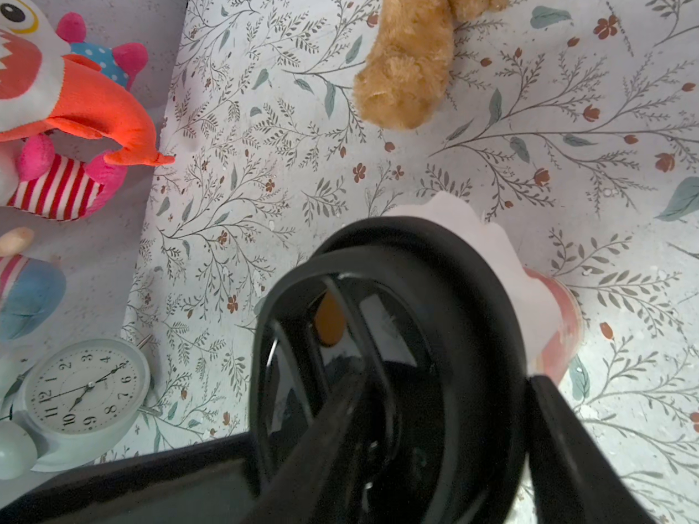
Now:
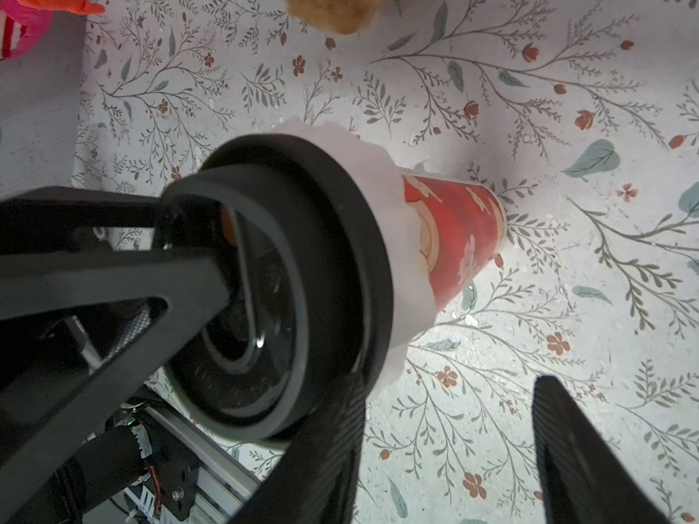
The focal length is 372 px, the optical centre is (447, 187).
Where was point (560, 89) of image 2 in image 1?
[631, 139]
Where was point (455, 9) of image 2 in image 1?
[508, 92]
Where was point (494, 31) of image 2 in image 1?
[550, 103]
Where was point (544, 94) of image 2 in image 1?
[615, 147]
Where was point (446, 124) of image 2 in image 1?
[518, 195]
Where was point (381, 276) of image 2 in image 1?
moved
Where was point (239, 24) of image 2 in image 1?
[300, 148]
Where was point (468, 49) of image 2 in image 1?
[528, 123]
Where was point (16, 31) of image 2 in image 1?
[94, 190]
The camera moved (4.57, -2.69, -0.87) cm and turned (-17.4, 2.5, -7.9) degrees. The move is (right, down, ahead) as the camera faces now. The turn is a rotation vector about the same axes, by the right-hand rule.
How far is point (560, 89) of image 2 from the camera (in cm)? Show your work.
Same point in image 1: (631, 139)
Lens distortion: small, but non-square pixels can throw off triangulation
Depth by eye ≈ 24.6 cm
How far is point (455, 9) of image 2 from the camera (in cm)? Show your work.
Same point in image 1: (508, 92)
Lens distortion: small, but non-square pixels can throw off triangulation
Depth by eye ≈ 27.6 cm
